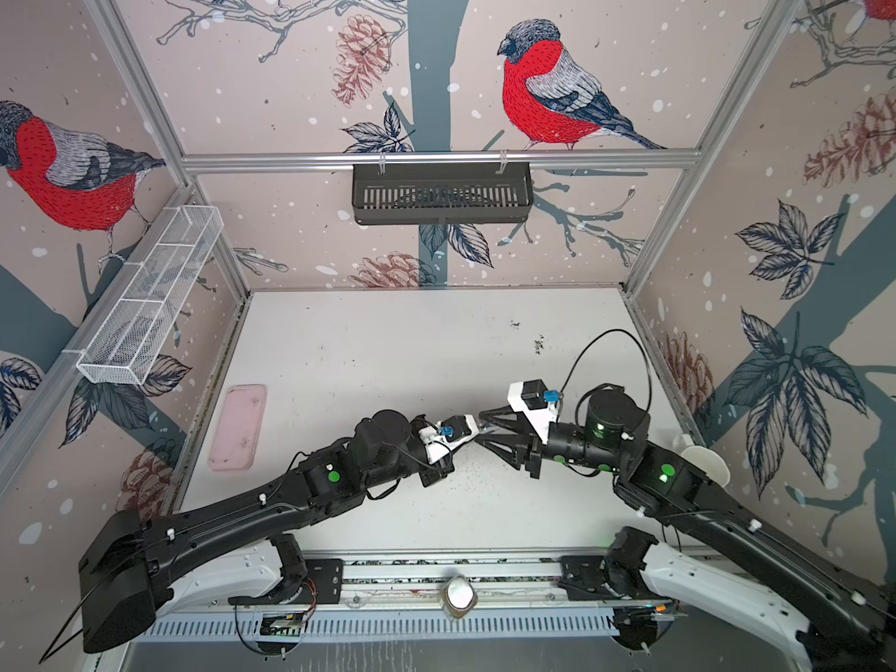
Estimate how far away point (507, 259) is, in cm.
122.3
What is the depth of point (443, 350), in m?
1.11
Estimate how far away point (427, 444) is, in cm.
60.2
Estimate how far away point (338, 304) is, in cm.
123.1
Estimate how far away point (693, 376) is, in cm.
99.3
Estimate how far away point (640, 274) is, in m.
1.22
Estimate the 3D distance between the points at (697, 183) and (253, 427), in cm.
120.3
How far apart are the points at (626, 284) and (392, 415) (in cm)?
101.1
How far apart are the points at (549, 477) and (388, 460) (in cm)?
47.6
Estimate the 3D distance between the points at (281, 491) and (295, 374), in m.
0.58
